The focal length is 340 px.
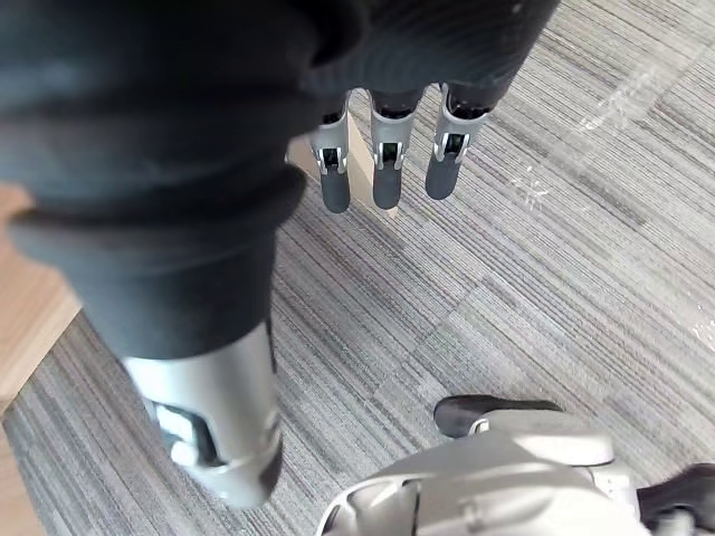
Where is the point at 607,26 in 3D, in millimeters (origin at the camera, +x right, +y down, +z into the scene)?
(408, -398, 521)

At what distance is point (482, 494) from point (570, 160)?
52.9cm

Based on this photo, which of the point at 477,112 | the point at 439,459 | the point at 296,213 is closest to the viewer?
the point at 477,112

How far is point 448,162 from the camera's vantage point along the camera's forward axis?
0.515ft

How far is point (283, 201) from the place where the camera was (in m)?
0.062

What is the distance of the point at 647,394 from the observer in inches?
18.32

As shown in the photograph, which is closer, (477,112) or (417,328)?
(477,112)

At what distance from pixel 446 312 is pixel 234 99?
54.1cm

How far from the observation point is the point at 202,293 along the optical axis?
0.191 feet

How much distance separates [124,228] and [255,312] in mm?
27

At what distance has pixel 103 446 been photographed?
743 mm

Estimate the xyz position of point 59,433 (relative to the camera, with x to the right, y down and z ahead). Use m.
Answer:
(-0.677, 0.363, 0.792)

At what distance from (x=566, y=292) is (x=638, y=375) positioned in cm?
14.5

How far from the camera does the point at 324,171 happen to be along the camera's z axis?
15.8 cm

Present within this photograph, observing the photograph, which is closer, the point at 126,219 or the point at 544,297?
the point at 126,219

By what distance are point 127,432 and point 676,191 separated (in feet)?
3.507

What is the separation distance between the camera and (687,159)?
1.559 ft

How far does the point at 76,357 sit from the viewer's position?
0.793 metres

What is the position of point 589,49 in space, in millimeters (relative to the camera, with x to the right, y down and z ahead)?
(380, -362, 526)

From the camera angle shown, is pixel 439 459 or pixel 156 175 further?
pixel 439 459

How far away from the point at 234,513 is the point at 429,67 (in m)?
0.771

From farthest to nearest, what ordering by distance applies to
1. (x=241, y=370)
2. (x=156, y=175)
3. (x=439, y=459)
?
1. (x=439, y=459)
2. (x=241, y=370)
3. (x=156, y=175)

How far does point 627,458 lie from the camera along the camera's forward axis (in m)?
0.465
